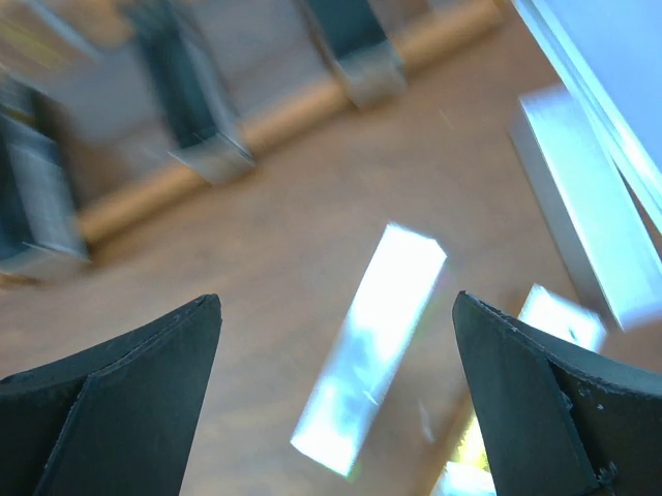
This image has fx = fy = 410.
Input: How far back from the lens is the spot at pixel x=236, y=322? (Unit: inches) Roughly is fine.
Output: 13 in
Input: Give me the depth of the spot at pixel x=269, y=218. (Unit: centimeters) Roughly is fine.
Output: 34 cm
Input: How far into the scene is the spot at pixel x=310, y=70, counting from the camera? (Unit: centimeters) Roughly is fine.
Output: 36 cm
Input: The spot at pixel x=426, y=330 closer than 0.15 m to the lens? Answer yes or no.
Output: no
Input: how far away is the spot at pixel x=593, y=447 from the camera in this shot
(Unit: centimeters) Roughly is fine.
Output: 7 cm
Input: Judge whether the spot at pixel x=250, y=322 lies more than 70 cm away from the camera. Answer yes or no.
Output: no
